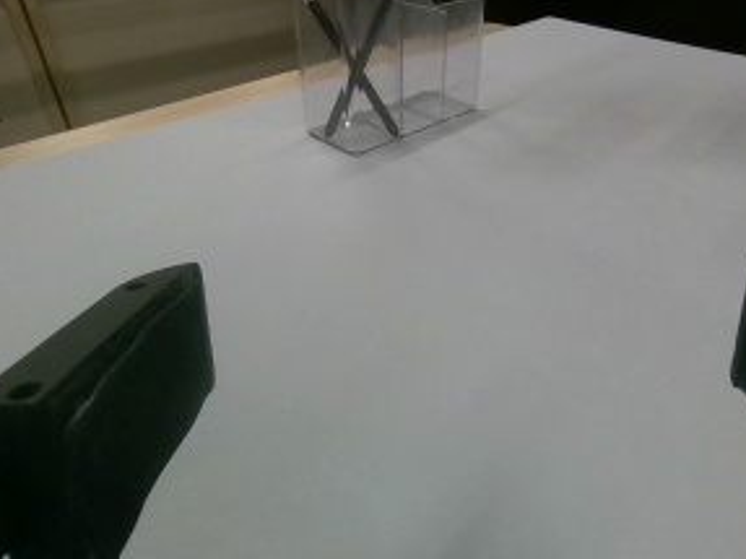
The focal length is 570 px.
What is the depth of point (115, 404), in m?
0.07
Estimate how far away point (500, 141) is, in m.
0.39
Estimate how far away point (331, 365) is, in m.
0.22
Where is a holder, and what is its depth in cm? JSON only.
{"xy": [391, 71], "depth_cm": 36.3}
